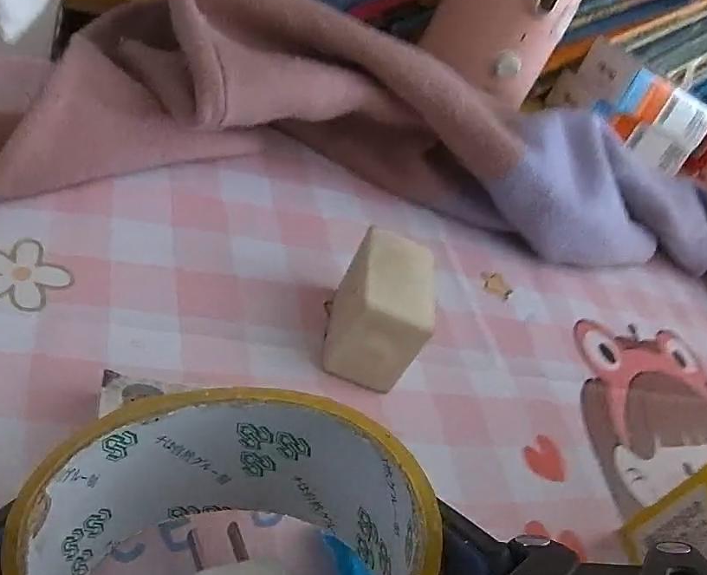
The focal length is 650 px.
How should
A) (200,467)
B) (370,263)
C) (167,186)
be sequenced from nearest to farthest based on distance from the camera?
1. (200,467)
2. (370,263)
3. (167,186)

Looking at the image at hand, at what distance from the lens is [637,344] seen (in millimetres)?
385

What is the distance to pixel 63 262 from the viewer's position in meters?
0.230

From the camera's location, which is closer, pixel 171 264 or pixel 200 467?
pixel 200 467

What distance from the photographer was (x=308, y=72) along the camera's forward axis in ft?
0.993

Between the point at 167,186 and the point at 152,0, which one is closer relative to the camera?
the point at 167,186

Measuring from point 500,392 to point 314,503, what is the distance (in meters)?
0.161

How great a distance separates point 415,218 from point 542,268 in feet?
0.299

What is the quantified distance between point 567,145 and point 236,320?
238mm

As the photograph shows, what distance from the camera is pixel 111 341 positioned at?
215mm

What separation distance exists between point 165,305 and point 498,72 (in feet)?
0.920

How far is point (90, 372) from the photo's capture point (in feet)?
0.662

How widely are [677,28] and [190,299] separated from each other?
19.92 inches

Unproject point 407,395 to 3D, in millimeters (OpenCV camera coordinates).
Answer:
(23, 43, 261)

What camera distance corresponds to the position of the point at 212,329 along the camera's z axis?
0.786ft

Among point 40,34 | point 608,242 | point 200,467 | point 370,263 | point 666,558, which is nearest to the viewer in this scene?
point 666,558

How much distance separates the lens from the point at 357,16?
45.2 cm

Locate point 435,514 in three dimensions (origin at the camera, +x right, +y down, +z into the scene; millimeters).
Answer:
(16, 42, 116)

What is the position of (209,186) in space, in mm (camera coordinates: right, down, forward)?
(-68, -49, 302)

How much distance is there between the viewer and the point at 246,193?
310 millimetres

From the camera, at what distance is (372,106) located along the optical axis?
1.079 ft

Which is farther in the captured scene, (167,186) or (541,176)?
(541,176)

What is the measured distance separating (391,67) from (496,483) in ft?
0.674
